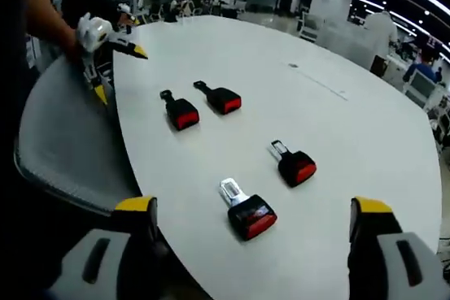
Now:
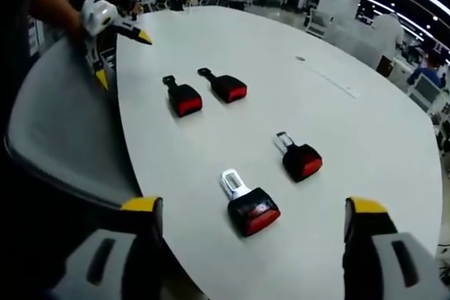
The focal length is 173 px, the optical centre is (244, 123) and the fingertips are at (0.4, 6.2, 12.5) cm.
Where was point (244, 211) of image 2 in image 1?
[243, 217]
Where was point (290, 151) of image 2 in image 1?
[285, 158]
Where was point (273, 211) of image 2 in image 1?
[270, 216]
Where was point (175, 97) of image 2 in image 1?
[173, 112]
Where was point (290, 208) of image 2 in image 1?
[286, 213]
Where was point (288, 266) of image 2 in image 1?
[288, 267]
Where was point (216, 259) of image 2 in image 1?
[219, 263]
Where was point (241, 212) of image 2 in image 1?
[240, 218]
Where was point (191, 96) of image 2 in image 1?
[188, 110]
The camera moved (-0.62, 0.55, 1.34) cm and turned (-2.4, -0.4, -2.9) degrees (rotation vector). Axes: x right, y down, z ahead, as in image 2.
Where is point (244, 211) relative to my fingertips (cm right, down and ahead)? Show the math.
Match in image 1: (243, 217)
Lens distortion: too large to triangulate
Depth ~ 17.0 cm
Right of the camera ~ 0.0 cm
Down from the camera ~ 9.5 cm
From the fingertips = (right, down, depth) - fingertips = (0.0, 9.5, 17.0) - (0.4, 6.2, 12.5) = (-0.4, 3.3, 4.5) cm
Between the fingers? no
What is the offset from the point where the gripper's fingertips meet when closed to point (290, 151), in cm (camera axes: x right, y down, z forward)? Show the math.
Match in image 1: (285, 158)
Lens distortion: small
With the camera's turn undone = (285, 158) rotated by (2.4, 0.4, 2.9) degrees = (284, 153)
Shift in x = 284 - 290 = -6 px, too small to triangulate
Depth ~ 25.0 cm
Right of the camera ~ 7.0 cm
Down from the camera ~ 4.2 cm
From the fingertips = (right, down, depth) - fingertips = (7.0, 4.2, 25.0) - (0.4, 6.2, 12.5) = (6.6, -2.0, 12.5) cm
Between the fingers? no
